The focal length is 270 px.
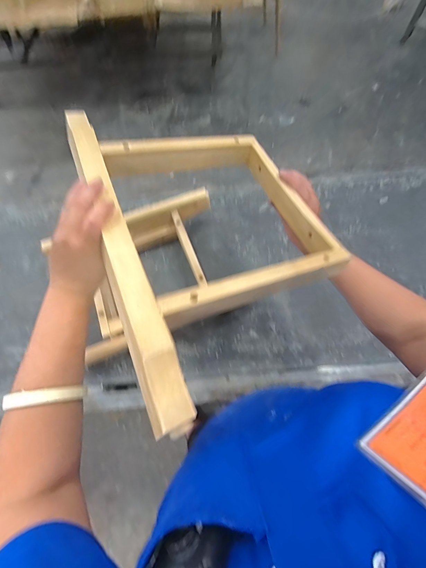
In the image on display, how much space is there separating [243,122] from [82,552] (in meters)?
2.361

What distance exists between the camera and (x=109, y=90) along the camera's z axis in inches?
82.25

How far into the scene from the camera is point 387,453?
214mm

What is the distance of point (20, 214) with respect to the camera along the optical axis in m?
0.943

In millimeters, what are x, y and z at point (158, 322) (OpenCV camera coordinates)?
(-53, 38, 261)

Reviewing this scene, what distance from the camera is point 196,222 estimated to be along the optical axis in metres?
0.885

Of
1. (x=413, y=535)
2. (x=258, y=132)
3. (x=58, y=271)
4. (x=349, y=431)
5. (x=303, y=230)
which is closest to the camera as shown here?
(x=413, y=535)

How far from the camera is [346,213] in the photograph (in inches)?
33.93

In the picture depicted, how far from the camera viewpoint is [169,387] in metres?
0.239

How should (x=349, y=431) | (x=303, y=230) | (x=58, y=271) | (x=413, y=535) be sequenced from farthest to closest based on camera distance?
(x=303, y=230)
(x=58, y=271)
(x=349, y=431)
(x=413, y=535)

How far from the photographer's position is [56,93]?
2039mm

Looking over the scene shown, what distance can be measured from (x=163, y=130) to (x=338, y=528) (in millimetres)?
2307

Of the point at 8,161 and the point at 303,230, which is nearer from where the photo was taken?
the point at 303,230

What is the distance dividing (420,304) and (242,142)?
1.266 feet

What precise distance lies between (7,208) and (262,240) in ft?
2.982

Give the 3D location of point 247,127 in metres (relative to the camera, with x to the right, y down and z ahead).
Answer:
(0.256, -1.169, 2.023)

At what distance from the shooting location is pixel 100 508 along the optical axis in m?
1.219

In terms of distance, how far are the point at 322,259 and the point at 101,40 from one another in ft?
8.073

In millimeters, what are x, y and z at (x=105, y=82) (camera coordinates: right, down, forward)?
(-805, -1508, 2023)

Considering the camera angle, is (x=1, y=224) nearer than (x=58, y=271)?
No

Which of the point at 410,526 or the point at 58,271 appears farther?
the point at 58,271

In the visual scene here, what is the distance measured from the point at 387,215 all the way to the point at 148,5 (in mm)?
1789

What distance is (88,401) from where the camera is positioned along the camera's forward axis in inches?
27.54
